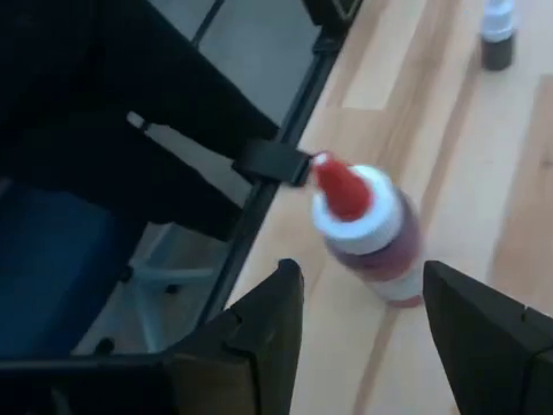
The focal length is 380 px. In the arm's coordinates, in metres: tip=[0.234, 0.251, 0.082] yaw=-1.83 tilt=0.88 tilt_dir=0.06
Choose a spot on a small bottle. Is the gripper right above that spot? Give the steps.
Small bottle: at (364, 218)
Where the gripper would land: (417, 328)
Error right in the picture ≈ 0.001 m
Error up in the picture ≈ 0.017 m
Picture right, in the arm's axes = (cos(yaw), sin(yaw)) = (cos(-1.83), sin(-1.83)) = (-0.256, -0.967)
Picture up, in the arm's axes = (-sin(yaw), cos(yaw)) = (0.967, -0.256)
Move = error right × picture right + error up × picture up = 0.001 × (-0.256, -0.967) + 0.017 × (0.967, -0.256) = (0.016, -0.005) m
Goal = tip + move = (0.234, 0.251) + (0.016, -0.005) = (0.250, 0.246) m
Distance to move = √(0.016² + (-0.005)²) = 0.017 m
Lined up (within 0.02 m)? 0.017 < 0.02, so yes
